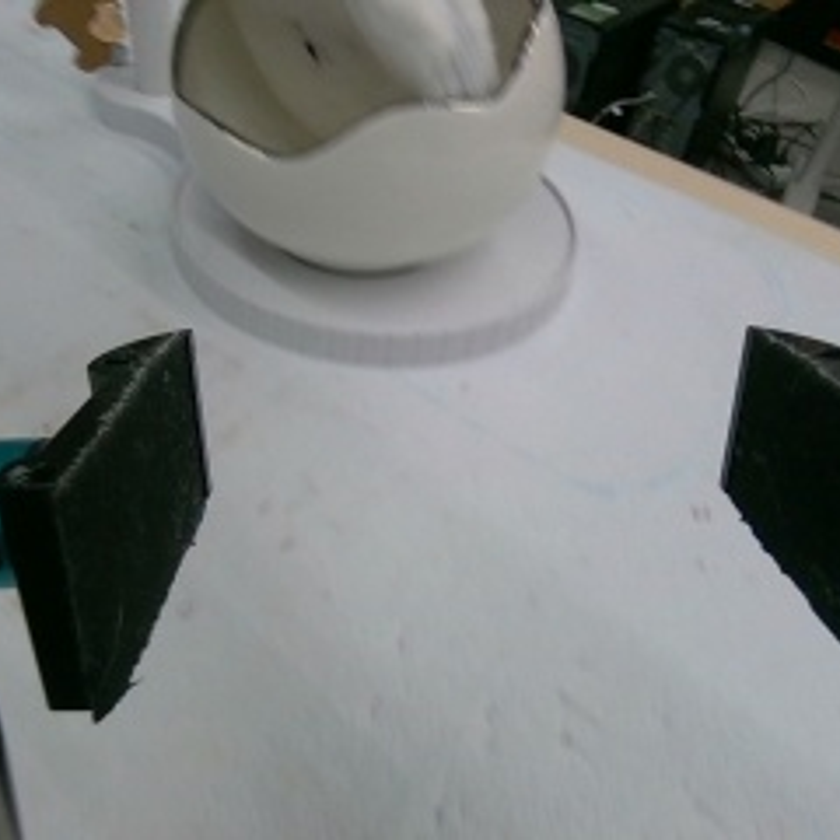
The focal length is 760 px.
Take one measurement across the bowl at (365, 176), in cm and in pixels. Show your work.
Actual span ≈ 12.3 cm
Edge pixels: (180, 136), (554, 136)
Span in pixels = 554 − 180 = 374 px
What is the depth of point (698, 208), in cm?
36.9
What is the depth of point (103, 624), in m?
0.080
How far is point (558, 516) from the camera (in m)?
0.231
